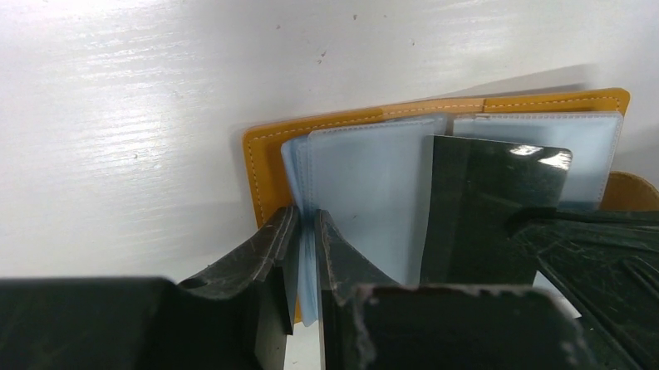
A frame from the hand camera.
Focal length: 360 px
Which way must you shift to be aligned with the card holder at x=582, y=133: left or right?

Right, judging by the image.

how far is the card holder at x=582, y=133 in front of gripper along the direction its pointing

Something like 2.1 cm.

